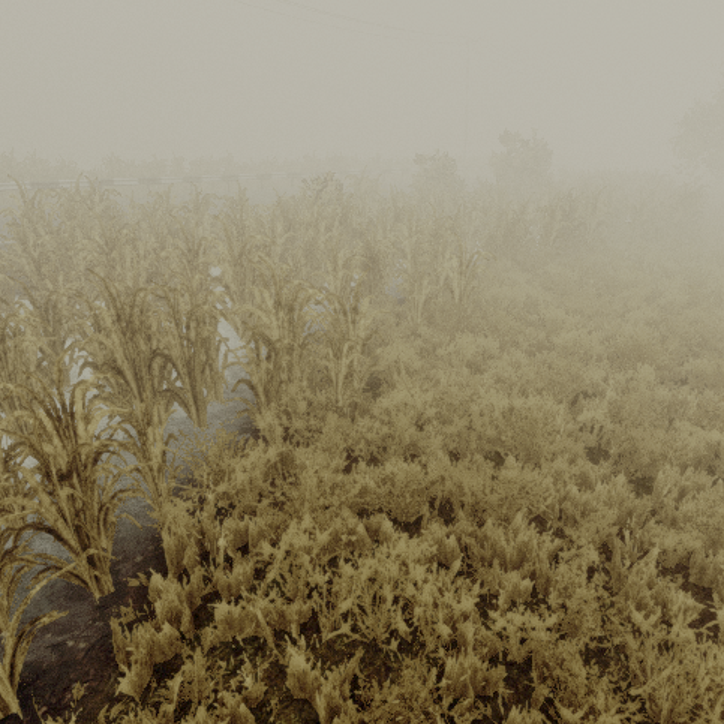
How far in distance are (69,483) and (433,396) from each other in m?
3.54

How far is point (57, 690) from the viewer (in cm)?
330

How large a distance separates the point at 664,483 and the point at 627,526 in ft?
3.07

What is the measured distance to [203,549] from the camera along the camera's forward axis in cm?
422

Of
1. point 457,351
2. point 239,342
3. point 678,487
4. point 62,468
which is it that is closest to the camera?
point 62,468

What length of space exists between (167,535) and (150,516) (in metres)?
0.40

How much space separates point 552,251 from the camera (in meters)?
12.5

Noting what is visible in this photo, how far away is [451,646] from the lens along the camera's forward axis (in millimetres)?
3438

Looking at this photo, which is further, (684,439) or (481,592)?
(684,439)

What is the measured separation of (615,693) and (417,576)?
4.76ft

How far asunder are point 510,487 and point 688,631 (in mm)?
1550

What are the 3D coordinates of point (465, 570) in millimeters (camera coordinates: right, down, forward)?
(843, 1646, 3932)

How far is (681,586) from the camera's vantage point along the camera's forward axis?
3.81 meters

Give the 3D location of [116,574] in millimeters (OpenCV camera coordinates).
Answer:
(-1921, 1655, 4085)

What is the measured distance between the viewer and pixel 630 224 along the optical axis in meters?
14.9

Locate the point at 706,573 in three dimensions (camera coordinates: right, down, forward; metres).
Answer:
(2.73, 1.65, 3.74)

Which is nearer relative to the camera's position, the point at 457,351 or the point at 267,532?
the point at 267,532

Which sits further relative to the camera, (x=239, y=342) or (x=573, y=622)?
(x=239, y=342)

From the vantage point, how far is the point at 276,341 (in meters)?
5.10

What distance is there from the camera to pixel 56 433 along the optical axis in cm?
381

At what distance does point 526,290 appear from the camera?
9613 mm

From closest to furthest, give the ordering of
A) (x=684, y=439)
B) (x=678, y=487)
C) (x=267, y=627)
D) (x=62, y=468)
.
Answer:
(x=267, y=627), (x=62, y=468), (x=678, y=487), (x=684, y=439)

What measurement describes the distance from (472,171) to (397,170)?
12.9 meters
